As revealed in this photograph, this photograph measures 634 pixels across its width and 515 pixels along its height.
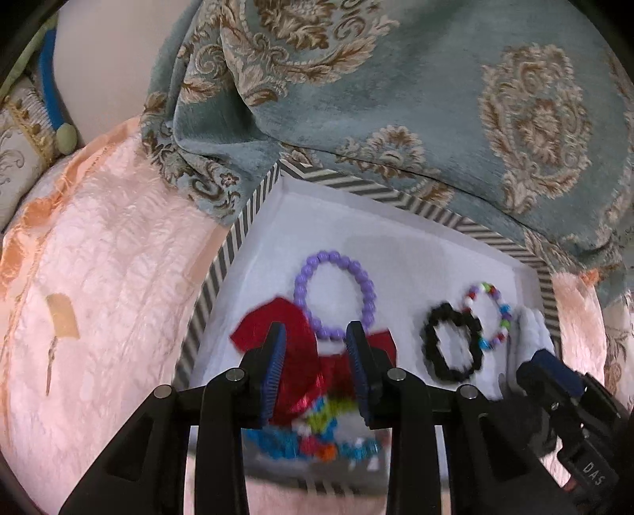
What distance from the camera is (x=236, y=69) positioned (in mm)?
159

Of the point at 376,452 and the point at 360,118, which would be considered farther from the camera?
the point at 360,118

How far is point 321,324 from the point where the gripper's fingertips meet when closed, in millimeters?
34

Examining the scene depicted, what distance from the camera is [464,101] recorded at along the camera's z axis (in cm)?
17.0

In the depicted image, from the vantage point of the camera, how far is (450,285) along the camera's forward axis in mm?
196

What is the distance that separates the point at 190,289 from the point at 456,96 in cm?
29.8

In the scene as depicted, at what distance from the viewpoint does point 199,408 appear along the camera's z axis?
0.209ft

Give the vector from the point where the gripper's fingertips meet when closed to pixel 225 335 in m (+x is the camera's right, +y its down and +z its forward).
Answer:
(-0.061, 0.012, 0.020)

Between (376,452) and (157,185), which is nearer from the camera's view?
(376,452)

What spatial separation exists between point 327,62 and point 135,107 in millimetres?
339

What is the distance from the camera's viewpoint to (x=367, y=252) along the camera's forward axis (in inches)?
7.80

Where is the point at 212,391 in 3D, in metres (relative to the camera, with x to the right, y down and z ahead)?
(-0.033, 0.040, 0.065)

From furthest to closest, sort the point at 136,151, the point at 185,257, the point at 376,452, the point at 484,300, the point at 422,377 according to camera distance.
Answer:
the point at 136,151 > the point at 484,300 > the point at 185,257 > the point at 422,377 > the point at 376,452

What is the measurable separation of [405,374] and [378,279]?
0.118 metres

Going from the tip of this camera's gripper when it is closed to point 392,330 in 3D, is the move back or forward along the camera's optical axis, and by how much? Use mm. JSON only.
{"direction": "forward", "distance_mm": 40}

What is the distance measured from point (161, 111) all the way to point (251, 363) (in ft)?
0.905

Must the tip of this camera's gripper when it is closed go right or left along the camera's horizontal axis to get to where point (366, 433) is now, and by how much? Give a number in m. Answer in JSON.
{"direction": "right", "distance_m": 0.033}

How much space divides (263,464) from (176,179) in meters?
0.257

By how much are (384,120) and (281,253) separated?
165mm

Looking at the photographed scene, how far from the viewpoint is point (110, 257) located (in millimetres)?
164

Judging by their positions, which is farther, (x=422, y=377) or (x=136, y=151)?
(x=136, y=151)

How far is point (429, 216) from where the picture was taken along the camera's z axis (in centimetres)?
20.9

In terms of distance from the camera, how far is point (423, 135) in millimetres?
201

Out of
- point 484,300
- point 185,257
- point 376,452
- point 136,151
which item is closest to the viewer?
point 376,452

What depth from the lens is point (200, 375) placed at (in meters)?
0.129

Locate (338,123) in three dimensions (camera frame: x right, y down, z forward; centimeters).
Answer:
(2.1, -14.1, 21.1)

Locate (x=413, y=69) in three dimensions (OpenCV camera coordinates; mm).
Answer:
(91, -188, 162)
